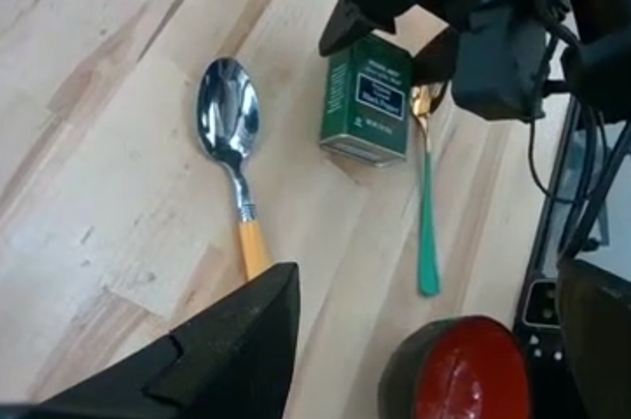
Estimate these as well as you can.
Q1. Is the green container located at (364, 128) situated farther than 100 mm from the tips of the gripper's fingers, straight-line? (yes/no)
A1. yes

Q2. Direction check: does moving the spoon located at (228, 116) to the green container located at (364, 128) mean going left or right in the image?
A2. right

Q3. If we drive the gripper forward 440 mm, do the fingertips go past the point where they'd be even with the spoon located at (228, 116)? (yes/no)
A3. yes

